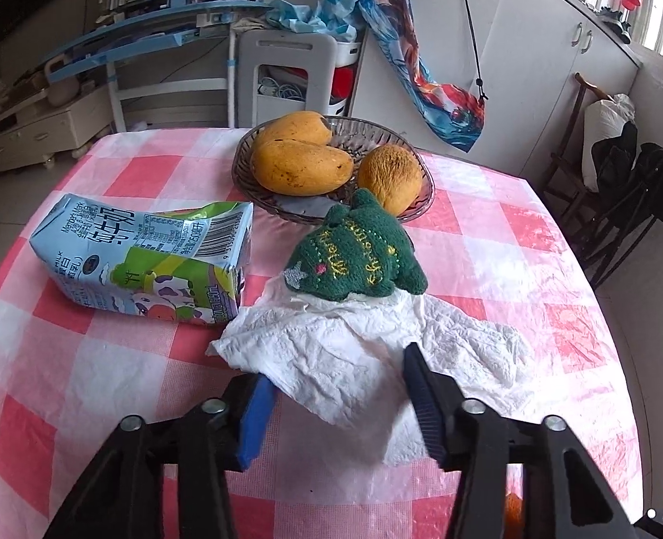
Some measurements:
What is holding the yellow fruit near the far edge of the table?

It is a clear, patterned basket-like bowl.

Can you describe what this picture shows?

A two-jawed black gripper is held over a table with a checked cloth, where a green plush toy rests on a crumpled white tissue beside a carton and a bowl of fruit.

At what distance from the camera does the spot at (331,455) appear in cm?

10 cm

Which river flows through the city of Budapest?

The Danube

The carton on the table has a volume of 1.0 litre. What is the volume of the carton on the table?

The carton's volume is 1.0 litre.

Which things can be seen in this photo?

In view are a carton, a bowl of yellow fruit, a green plush toy, a white tissue, a checked tablecloth, a grey plastic stool, white cupboards and a black gripper.

